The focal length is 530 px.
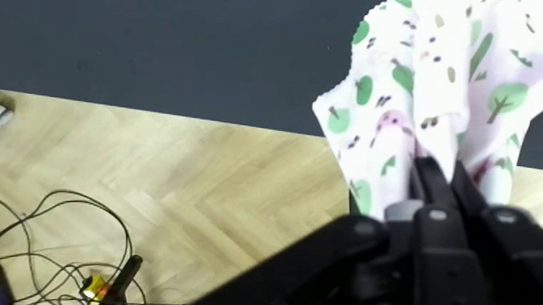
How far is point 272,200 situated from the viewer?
181.3 centimetres

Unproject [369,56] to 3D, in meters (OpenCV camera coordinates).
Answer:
(0.034, -0.034, 0.183)

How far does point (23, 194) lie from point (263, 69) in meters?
1.680

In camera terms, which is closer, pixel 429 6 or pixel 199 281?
pixel 429 6

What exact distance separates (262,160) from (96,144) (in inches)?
22.18

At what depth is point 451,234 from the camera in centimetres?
11.6

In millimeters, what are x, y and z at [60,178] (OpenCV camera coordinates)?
(-729, 90, 1981)

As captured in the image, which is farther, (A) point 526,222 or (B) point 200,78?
(B) point 200,78

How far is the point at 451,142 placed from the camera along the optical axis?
0.154m

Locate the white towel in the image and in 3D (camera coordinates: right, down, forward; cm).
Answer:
(449, 42), at (5.7, -3.5, 16.2)

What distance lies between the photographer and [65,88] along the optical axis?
752mm

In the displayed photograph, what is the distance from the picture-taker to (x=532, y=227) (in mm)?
118

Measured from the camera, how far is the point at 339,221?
0.402 ft

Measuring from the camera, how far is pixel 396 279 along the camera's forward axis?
122 mm

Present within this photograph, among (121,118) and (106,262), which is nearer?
(121,118)

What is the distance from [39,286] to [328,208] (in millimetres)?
1331

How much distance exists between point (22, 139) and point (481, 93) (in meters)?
1.964

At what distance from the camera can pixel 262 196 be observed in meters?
1.815
